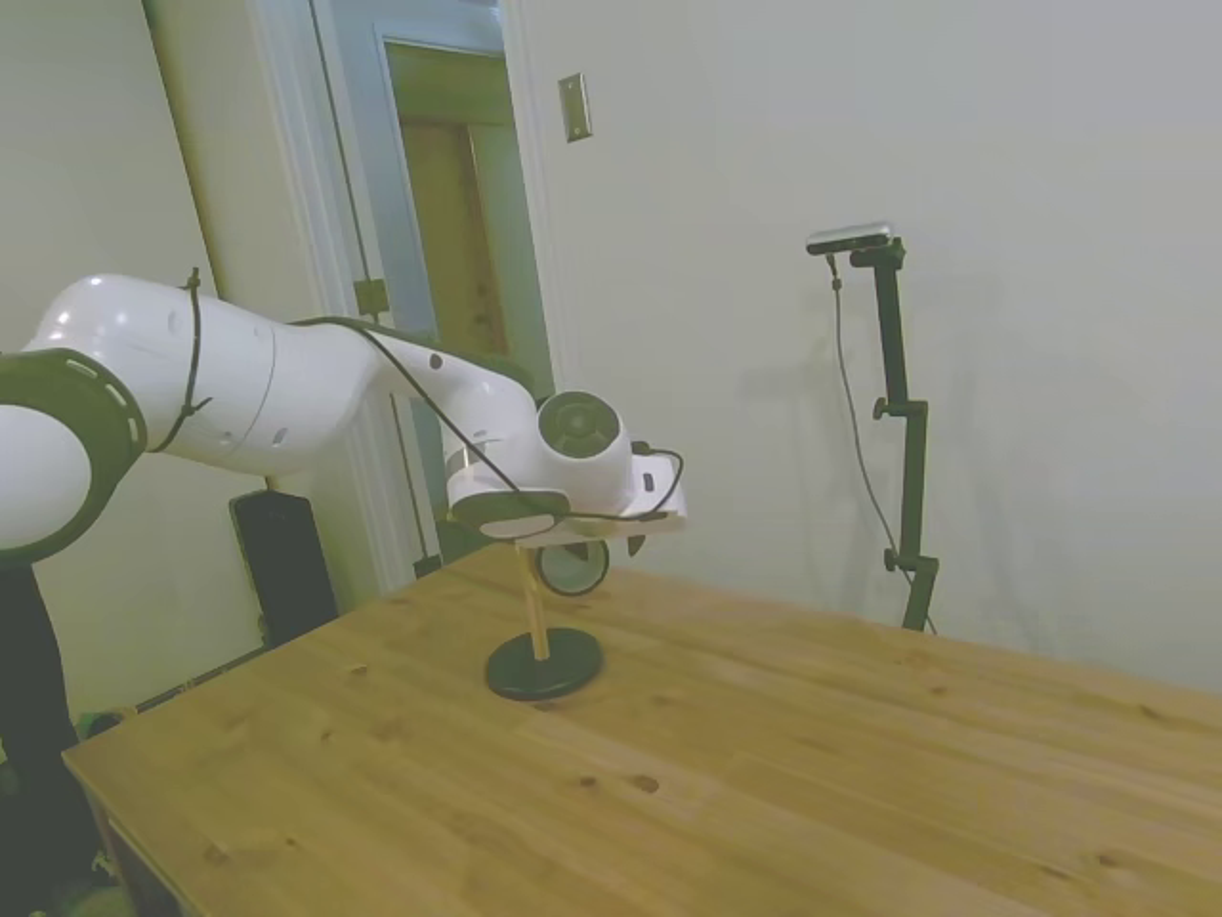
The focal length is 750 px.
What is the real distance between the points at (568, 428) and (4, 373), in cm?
38.4
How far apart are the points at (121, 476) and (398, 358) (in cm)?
26.7
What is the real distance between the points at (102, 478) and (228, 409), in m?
0.099
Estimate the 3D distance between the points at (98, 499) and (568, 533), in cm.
51.1
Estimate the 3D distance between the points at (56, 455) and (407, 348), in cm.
31.6
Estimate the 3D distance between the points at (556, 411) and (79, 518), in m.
0.361
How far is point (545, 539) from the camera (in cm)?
85.1
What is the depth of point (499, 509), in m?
0.667
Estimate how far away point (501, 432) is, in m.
0.689
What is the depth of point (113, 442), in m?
0.389
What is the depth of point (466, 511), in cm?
67.3
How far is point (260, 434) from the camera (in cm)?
49.3
